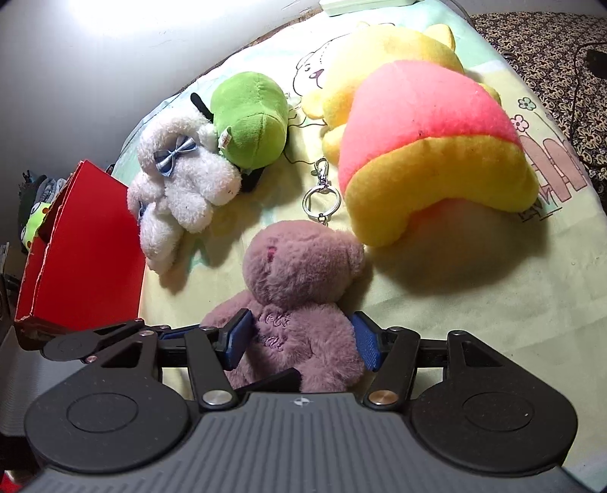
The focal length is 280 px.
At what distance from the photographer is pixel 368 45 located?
15.1 centimetres

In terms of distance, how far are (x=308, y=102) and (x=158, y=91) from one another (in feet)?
1.932

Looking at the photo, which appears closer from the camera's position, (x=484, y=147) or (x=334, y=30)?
(x=484, y=147)

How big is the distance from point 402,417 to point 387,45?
0.635ft

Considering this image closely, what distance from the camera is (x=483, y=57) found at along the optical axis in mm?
193

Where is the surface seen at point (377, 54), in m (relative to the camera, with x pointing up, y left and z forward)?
(0.122, -0.047, 0.145)

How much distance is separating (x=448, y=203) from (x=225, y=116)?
0.193 metres

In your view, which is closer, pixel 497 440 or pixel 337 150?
pixel 497 440

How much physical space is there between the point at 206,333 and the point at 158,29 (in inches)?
26.67

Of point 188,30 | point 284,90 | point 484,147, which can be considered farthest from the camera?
point 188,30

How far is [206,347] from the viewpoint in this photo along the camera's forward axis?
82 mm

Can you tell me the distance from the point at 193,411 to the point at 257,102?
0.240m

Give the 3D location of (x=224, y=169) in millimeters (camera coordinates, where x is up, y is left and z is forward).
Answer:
(63, 65, 222)

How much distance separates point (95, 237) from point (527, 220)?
1.312 ft

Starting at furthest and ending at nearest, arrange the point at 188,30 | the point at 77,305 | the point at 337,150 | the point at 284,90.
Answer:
the point at 188,30
the point at 284,90
the point at 77,305
the point at 337,150

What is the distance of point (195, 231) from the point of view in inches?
9.19

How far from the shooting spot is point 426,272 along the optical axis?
0.159 metres

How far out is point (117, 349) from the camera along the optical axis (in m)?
0.070

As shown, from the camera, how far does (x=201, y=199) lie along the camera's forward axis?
228mm

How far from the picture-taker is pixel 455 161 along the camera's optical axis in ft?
0.351

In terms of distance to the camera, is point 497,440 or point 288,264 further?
point 288,264

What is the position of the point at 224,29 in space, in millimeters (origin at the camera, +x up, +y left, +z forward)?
(470, 171, 463)

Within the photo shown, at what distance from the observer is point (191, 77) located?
0.564 m
